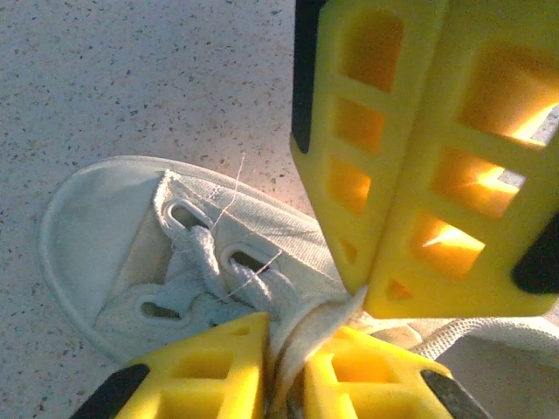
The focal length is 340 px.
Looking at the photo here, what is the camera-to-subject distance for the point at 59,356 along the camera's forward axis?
6.61 inches

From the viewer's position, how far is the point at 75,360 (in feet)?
0.55

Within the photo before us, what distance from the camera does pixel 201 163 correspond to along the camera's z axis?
19.5 cm

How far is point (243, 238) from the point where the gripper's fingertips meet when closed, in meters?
0.04

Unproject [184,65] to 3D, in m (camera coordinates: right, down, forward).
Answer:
(-0.059, -0.089, 0.211)

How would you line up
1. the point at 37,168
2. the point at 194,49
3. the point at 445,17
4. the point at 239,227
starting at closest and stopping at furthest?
1. the point at 445,17
2. the point at 239,227
3. the point at 37,168
4. the point at 194,49

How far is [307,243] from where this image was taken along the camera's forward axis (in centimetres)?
12.4

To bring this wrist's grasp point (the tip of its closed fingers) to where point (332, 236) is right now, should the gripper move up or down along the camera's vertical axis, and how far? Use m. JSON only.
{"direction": "up", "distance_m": 0.029}

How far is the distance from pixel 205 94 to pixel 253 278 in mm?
134

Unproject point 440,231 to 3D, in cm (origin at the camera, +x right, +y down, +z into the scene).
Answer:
(2.6, 0.4, 5.5)

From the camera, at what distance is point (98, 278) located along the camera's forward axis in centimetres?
12.9

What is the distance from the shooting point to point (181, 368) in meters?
0.07

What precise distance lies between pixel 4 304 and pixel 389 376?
19.7cm

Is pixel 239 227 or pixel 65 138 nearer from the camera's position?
pixel 239 227

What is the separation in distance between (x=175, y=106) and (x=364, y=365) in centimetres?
18.2

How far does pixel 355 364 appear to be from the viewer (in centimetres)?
7.1

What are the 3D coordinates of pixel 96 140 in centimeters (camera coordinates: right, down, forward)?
(-10.7, -4.0, 19.7)

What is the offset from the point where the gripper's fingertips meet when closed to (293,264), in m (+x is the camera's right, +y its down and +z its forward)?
(0.004, -0.015, 0.025)

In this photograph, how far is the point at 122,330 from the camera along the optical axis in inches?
5.03

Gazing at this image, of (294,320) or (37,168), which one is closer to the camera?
(294,320)

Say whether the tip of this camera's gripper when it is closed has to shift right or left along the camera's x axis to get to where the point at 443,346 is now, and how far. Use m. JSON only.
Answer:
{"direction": "right", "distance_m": 0.045}

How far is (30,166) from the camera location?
192mm

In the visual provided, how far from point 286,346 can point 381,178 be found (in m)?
0.04

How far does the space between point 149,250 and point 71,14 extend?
187 mm

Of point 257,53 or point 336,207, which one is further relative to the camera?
point 257,53

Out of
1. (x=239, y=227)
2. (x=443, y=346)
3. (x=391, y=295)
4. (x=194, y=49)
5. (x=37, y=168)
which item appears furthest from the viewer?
(x=194, y=49)

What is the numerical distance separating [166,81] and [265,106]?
63 mm
